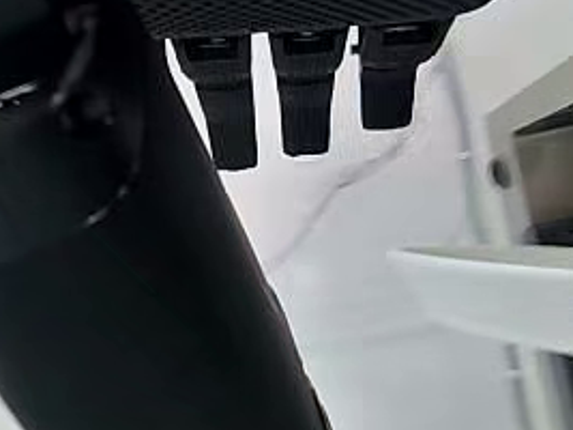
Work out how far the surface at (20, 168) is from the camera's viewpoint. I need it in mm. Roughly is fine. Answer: 61 millimetres.
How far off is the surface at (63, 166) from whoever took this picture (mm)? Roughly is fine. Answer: 62 millimetres.
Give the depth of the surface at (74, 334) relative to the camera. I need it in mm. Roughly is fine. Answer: 70 millimetres.
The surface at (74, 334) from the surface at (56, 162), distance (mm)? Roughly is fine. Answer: 20 millimetres.
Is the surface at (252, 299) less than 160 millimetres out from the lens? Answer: Yes.
